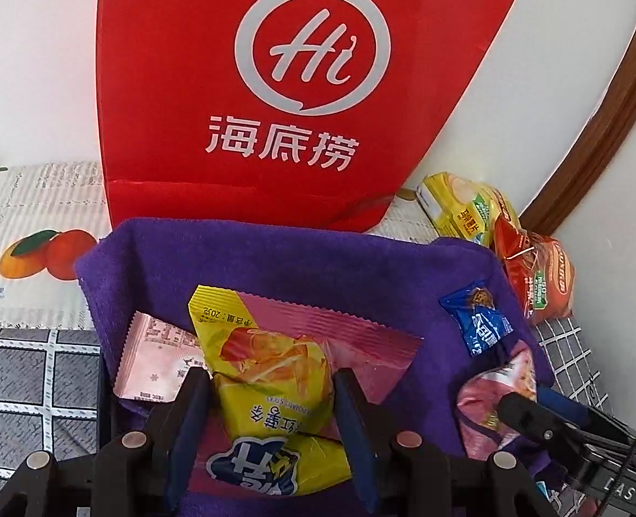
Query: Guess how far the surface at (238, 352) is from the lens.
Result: The depth is 11.8cm.
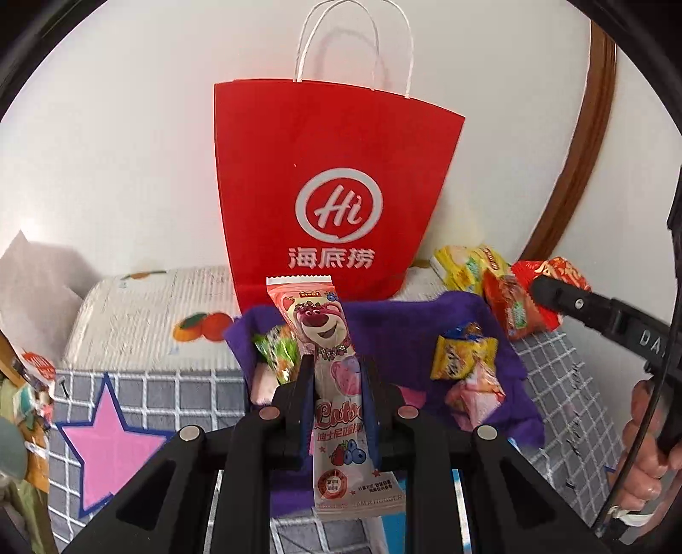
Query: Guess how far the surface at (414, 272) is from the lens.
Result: The depth is 44.1cm.
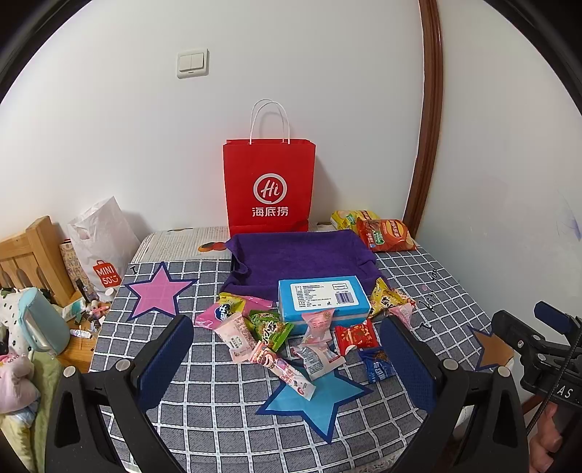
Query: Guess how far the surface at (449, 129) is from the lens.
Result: The depth is 53.7cm.
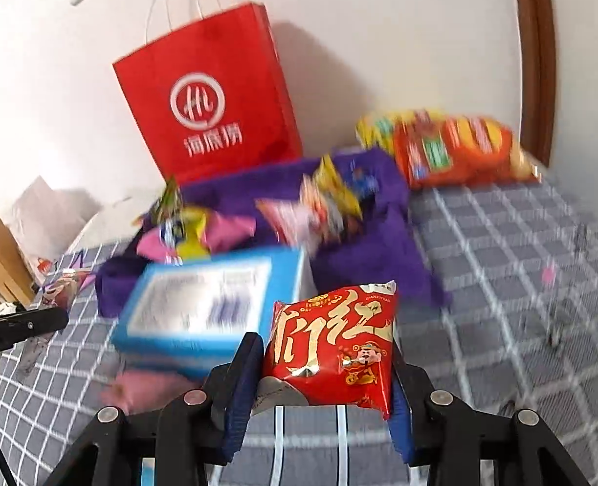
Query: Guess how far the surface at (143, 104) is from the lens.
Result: The depth is 37.5cm.
